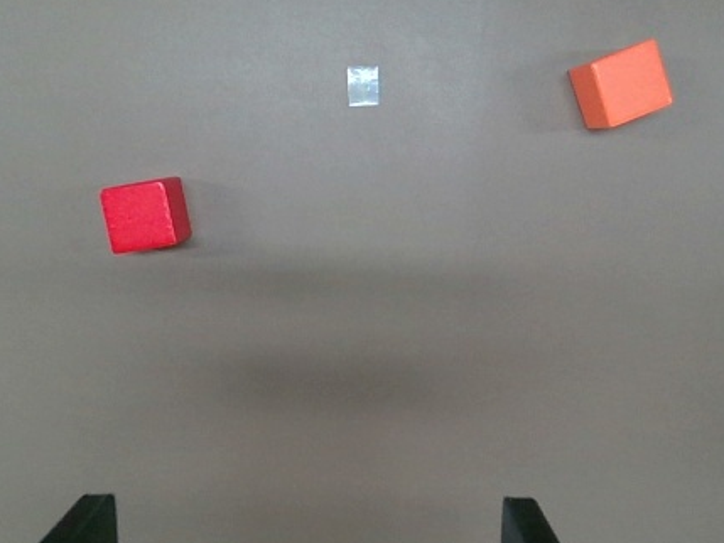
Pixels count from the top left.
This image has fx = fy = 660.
farther of the surface at (169,413) and the surface at (137,247): The surface at (169,413)
distance the surface at (532,319) to the surface at (518,420): 0.091 metres
true distance the surface at (368,366) to the surface at (723,209): 0.320 metres
measured distance the surface at (169,413) to the surface at (137,247): 0.160 metres
camera range to the surface at (532,319): 0.549 metres
the surface at (368,366) depth estimate: 0.552 metres
